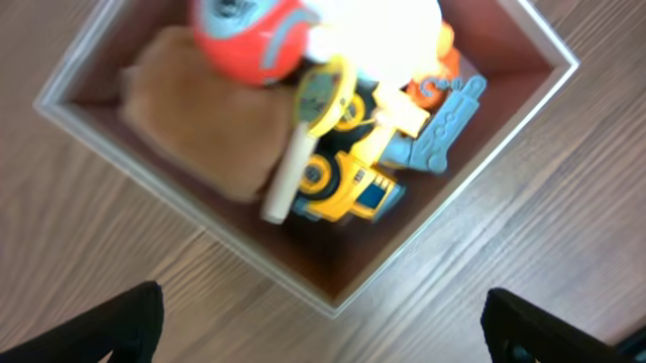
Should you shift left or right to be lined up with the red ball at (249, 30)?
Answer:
Left for the red ball at (249, 30).
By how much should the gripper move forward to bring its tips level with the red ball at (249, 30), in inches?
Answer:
3.8 inches more.
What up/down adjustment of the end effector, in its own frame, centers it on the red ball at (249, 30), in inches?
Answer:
Move 2.7 inches up.
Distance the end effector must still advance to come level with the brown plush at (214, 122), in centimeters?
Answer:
Around 10.1 centimeters to go.
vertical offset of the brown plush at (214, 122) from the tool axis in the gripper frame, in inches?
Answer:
Go 0.9 inches up.
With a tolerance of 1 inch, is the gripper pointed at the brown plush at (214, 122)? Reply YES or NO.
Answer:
NO.
